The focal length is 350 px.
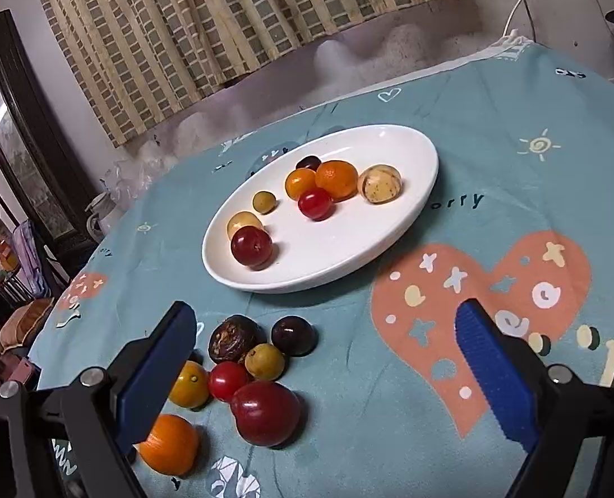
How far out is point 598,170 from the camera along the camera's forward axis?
0.20 m

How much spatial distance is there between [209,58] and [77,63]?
2.365 ft

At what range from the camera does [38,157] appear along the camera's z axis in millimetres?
1234

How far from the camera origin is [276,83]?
1078 millimetres

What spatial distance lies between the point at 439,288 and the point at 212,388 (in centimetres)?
17.2

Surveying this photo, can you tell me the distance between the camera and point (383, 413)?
0.584 feet

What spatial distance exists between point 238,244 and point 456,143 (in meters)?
0.25

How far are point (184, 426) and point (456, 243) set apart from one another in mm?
236

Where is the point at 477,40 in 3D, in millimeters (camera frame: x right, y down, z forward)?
(530, -640, 831)

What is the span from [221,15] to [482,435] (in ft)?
3.47

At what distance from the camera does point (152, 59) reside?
3.428ft

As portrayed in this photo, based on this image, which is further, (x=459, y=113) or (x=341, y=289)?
(x=459, y=113)

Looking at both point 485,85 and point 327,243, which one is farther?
point 485,85

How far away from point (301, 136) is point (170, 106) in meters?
0.89

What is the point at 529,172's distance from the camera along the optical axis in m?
0.24

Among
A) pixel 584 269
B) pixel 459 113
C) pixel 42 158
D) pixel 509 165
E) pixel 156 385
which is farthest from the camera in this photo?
pixel 42 158

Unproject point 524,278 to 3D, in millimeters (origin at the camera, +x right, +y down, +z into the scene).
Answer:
(137, 22, 187)

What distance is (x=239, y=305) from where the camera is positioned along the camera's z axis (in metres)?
0.31

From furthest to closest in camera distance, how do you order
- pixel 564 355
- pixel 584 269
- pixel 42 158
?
pixel 42 158 > pixel 584 269 > pixel 564 355

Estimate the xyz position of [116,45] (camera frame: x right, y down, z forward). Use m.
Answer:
(-0.747, -0.742, 0.992)

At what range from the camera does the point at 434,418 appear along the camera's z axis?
0.16 meters

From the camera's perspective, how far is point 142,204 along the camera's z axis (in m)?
0.70

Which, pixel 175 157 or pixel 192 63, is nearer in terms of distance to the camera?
pixel 192 63
